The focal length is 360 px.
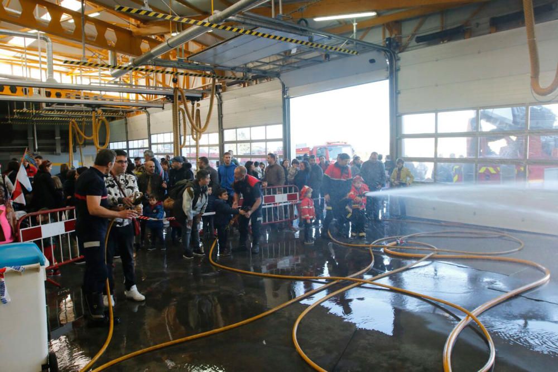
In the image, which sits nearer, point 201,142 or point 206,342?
point 206,342

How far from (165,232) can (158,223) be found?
82.0 inches

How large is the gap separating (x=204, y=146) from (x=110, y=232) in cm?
1433

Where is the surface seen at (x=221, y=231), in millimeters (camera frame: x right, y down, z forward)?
(-1134, 887, 7164)

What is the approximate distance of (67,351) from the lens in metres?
3.78

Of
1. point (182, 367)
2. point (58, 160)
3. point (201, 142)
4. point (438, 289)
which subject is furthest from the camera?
point (58, 160)

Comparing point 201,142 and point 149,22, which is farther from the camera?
point 201,142

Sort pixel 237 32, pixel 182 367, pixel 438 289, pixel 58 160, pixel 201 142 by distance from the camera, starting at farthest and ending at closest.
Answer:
pixel 58 160 → pixel 201 142 → pixel 237 32 → pixel 438 289 → pixel 182 367

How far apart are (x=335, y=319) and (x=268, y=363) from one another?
1.18 m

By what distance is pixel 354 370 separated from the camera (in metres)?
3.34

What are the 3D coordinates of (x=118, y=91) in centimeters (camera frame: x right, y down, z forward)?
(-542, -318, 1230)

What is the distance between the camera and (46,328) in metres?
3.03

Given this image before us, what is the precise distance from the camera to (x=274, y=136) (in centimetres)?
1438

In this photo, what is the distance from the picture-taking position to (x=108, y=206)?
4.48 meters

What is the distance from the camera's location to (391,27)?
1046 centimetres

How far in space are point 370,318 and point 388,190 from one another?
6668mm

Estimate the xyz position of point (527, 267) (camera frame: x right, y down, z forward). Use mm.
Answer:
(4064, 1344, 5980)

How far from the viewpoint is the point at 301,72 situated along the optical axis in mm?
12961

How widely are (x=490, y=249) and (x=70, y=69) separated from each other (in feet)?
77.8

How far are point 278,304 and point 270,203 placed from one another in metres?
4.68

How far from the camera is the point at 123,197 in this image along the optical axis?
4.77 meters

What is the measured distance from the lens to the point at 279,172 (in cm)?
979

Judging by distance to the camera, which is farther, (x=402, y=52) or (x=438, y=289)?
(x=402, y=52)
